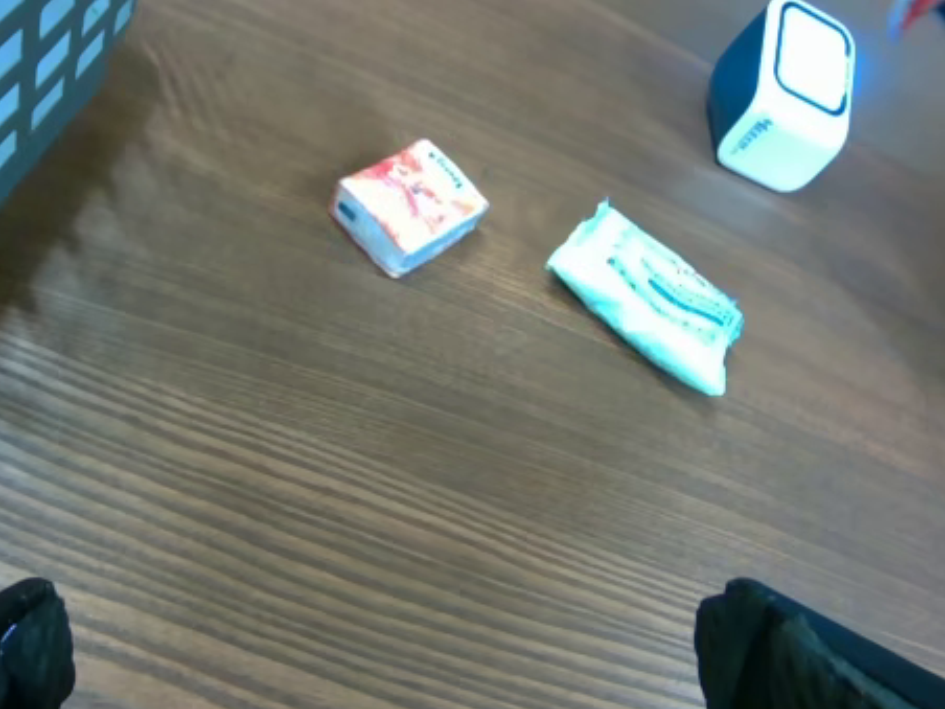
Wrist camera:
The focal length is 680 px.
Operator: How far ahead along the tool axis is the package at x=636, y=285 from the TCP?
[A] 298 millimeters [B] 191 millimeters
Robot: A
Operator: In which direction and by how much should the end effector translate sideways to align with the package at x=636, y=285?
[A] 137 millimeters to the left [B] 137 millimeters to the right
Robot: B
